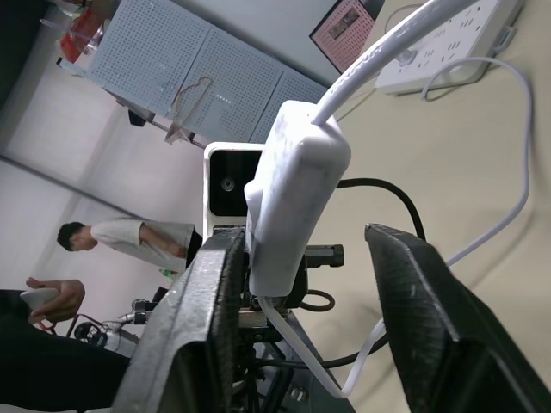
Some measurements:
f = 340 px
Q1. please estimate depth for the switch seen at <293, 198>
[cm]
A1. I'd say 7.7 cm.

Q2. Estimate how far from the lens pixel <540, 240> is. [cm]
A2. That's 21.0 cm.

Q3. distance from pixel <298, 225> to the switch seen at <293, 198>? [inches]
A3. About 0.3 in apart.

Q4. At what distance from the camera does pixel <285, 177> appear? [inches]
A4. 2.9 in, roughly.

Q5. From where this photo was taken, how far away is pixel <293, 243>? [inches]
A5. It's 3.4 in away.

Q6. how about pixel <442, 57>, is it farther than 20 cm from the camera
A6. yes

